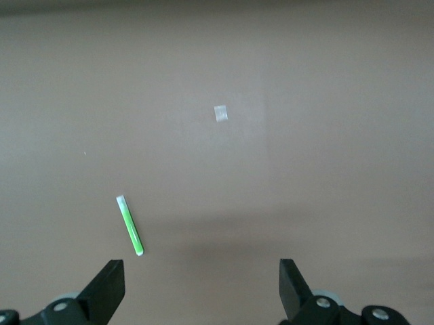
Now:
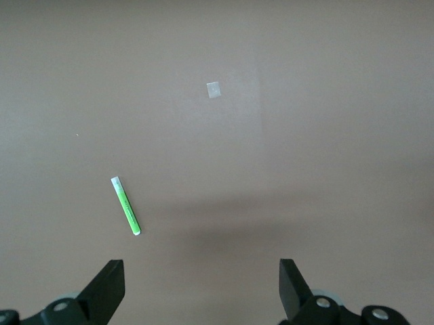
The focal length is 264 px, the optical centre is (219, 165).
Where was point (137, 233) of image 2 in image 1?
[140, 253]
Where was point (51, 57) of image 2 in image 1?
[63, 78]
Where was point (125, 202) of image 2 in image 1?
[130, 221]
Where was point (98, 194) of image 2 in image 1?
[102, 213]
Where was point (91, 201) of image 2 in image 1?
[95, 219]
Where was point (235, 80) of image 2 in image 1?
[242, 105]
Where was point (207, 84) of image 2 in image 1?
[214, 108]
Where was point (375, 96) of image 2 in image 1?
[376, 123]
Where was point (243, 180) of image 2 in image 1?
[247, 202]
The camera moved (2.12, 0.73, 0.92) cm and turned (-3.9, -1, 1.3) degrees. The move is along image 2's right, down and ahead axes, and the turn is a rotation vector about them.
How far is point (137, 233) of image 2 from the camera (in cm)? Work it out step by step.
In image 1: (140, 253)
Lens distortion: small
Corrected for the turn = (140, 253) rotated by (3.9, 1, -1.3) degrees = (148, 235)
Parallax in x = 148 - 137 = 11 px
Pixels from centre = 148 - 219 = -71 px
Depth = (focal length * move right - pixels from centre * move ahead) / parallax = (264 * 2.12 - (-71) * 0.92) / 11 = (559.68 - (-65.32)) / 11 = 625 / 11 = 56.8 cm
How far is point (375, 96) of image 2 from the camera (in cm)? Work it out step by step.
In image 1: (376, 123)
Lens distortion: small
Corrected for the turn = (376, 123) rotated by (3.9, 1, -1.3) degrees = (383, 100)
Parallax in x = 383 - 375 = 8 px, too small to triangulate
Depth by eye ≈ 51.7 cm
